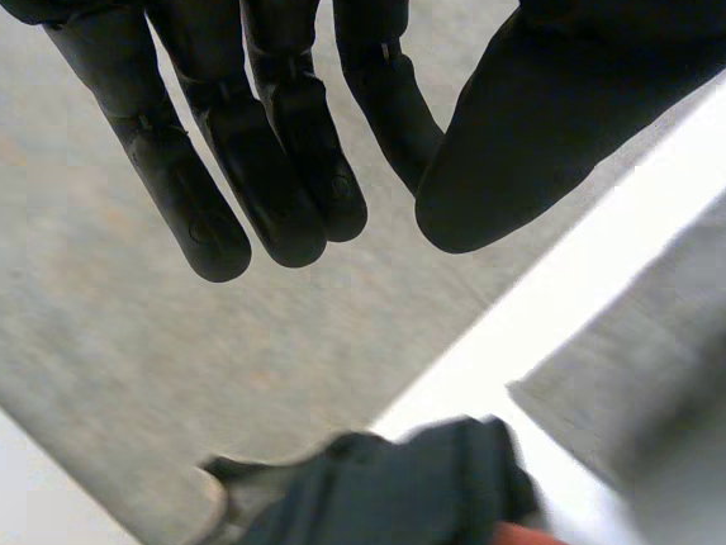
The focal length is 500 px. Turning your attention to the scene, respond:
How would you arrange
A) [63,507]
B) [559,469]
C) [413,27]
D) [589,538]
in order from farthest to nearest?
[413,27] > [63,507] > [559,469] > [589,538]

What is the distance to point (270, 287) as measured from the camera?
0.677m

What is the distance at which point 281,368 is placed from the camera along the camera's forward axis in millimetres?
681

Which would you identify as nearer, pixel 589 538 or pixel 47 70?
pixel 589 538

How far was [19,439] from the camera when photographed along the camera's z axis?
604 mm

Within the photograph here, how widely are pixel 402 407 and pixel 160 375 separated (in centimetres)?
32.5

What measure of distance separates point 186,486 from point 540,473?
48.6 cm

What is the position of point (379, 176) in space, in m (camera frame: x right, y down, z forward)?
(0.023, -0.135, 0.703)

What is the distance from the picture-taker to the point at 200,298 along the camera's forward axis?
2.165 feet

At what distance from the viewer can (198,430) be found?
0.662 metres

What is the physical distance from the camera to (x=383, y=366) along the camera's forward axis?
0.707m

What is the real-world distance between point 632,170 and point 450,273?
1.082 feet

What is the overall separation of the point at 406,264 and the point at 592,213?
291mm

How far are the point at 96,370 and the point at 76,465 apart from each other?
12.6cm

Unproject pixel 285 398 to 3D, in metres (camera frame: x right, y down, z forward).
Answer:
(-0.107, 0.174, 0.682)

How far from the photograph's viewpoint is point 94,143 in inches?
24.89

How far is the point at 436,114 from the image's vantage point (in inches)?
28.25

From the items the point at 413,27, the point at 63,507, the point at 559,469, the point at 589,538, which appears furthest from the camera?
the point at 413,27

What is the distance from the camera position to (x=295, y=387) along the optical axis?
685 millimetres

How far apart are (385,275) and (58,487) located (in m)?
0.496

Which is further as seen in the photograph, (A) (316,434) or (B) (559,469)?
(A) (316,434)

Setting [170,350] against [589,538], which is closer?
[589,538]

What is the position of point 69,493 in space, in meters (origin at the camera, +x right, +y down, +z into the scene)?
(-0.366, 0.276, 0.606)
